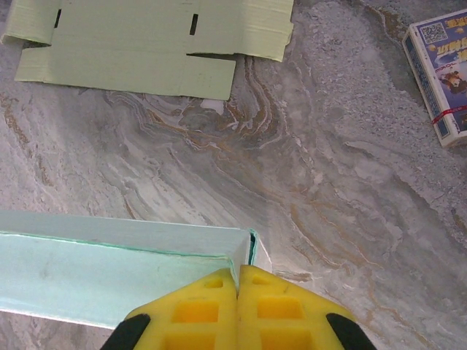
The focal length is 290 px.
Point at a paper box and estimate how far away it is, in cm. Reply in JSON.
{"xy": [435, 43], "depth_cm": 19.3}
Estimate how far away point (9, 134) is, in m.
0.275
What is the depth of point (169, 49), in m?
0.252
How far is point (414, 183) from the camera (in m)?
0.194
